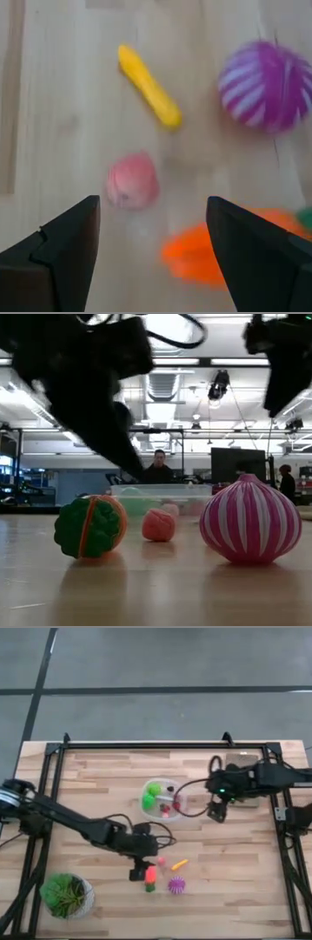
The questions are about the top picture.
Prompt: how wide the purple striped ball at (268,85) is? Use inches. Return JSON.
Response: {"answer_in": 2.1}

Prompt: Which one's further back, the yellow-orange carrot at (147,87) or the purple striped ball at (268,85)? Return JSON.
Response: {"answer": "yellow-orange carrot"}

